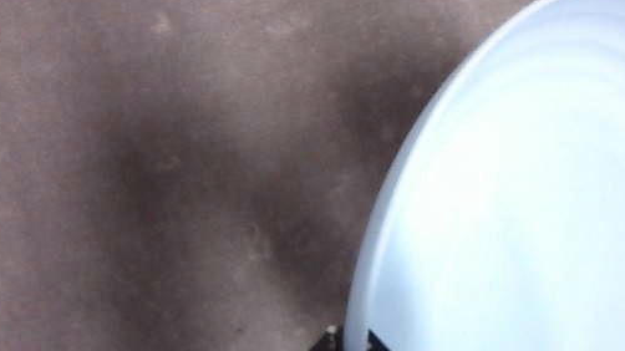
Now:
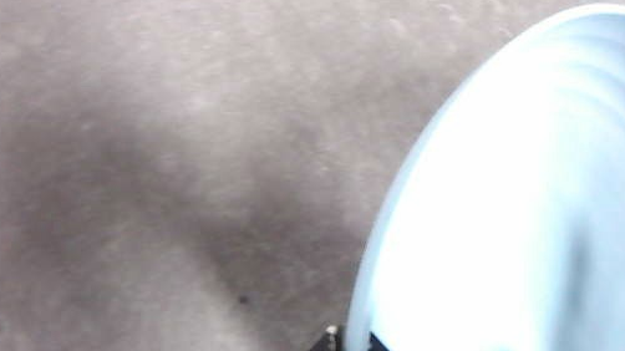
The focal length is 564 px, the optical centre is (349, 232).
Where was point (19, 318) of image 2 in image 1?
[268, 231]
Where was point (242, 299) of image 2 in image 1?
hidden
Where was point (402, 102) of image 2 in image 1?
hidden
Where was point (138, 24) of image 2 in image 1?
[378, 24]
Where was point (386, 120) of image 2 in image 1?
hidden
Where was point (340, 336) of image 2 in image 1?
on the gripper
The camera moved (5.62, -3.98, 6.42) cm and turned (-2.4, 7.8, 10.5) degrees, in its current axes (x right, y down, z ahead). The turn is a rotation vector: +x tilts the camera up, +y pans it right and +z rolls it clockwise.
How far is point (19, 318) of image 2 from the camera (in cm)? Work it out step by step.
In image 1: (268, 231)
Lens distortion: small
Without the rotation = (268, 231) rotated by (2.4, -7.8, -10.5) degrees = (187, 229)
Shift in x = 187 - 19 = 168 px
Pixels from centre = 187 - 349 = -162 px
Depth = (focal length · move right - pixels from centre · move ahead) / shift = (564 · 5.62 - (-162) · 6.42) / 168 = (3169.68 - (-1040.04)) / 168 = 4209.72 / 168 = 25.1 cm
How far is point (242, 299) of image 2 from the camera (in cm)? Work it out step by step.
In image 1: hidden, so can't triangulate
Estimated depth ≈ 28.0 cm
